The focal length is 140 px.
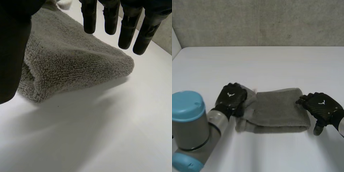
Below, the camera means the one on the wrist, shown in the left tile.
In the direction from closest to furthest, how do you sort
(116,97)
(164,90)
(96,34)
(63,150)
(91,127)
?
(63,150) < (91,127) < (116,97) < (164,90) < (96,34)

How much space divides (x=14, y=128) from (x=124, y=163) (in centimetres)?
12.6

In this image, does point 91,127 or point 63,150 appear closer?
point 63,150

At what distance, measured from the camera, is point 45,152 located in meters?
0.136

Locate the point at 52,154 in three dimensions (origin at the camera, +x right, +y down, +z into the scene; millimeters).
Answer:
(-33, 67, 137)

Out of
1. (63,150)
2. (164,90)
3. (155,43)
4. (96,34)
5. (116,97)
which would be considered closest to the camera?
(63,150)

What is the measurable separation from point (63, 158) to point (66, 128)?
0.107 ft

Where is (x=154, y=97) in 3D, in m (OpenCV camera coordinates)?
(0.139, 0.024, 0.287)

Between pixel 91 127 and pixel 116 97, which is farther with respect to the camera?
pixel 116 97

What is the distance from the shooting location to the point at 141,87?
0.968 ft

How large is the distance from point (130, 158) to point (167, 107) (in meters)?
0.161

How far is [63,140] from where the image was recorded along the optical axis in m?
0.151

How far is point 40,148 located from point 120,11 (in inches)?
31.30

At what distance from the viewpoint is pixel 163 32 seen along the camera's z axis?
2.078ft

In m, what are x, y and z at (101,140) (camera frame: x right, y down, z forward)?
(0.018, 0.064, 0.168)

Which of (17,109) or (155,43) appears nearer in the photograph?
(17,109)

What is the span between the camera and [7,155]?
123 mm

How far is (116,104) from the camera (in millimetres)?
225

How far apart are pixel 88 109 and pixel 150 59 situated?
1.130 feet

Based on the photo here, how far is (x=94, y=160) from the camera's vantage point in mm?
148

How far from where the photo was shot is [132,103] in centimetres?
24.2

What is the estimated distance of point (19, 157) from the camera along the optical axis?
0.411ft

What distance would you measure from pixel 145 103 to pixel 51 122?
0.580 feet
